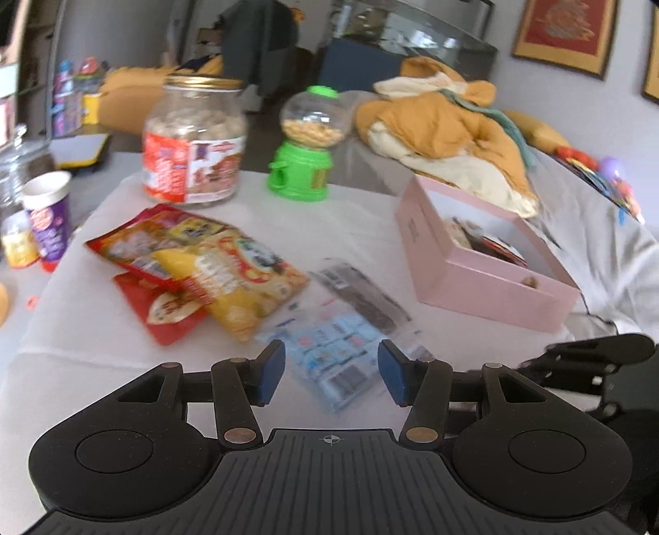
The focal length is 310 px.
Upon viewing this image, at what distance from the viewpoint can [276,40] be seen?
106.4 centimetres

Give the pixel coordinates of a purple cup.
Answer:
[45,218]

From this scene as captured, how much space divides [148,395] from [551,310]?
1.215 feet

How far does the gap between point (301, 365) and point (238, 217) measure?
0.638 ft

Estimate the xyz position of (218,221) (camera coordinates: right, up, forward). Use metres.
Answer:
(-0.112, 0.050, 0.291)

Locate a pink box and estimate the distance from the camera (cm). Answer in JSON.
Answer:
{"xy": [485, 283], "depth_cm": 26.8}

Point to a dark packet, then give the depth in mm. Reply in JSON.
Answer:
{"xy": [362, 292], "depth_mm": 261}

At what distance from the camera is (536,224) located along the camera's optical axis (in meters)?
0.969

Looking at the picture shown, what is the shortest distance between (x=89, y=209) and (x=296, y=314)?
50.6cm

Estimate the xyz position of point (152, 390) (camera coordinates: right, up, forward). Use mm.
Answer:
(-53, -36, 76)

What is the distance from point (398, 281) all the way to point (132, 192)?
32.2 cm

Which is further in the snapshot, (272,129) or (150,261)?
(272,129)

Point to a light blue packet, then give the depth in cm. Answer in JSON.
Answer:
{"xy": [333, 354], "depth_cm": 19.3}

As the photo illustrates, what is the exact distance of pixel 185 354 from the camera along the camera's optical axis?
6.80 inches

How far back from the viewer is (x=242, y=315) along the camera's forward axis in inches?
7.20

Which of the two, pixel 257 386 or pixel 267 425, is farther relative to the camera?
pixel 267 425

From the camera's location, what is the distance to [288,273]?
24.5 centimetres

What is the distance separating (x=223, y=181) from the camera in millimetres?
313

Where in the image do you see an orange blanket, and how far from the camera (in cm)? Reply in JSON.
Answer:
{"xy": [445, 127], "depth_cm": 92.9}

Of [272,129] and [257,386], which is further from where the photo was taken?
[272,129]

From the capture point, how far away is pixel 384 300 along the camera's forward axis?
0.261 m

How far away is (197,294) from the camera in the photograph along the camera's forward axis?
177mm

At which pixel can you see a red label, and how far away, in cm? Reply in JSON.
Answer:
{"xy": [166, 168], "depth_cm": 27.2}
